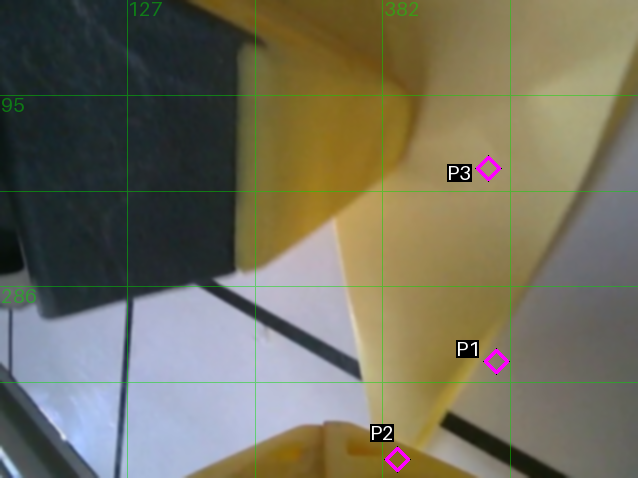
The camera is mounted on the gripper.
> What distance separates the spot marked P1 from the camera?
It's about 9.4 cm away.
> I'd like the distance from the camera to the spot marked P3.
Roughly 9.2 cm.
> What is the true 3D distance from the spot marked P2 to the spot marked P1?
That's roughly 3.0 cm.
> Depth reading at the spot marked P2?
Close to 7.4 cm.
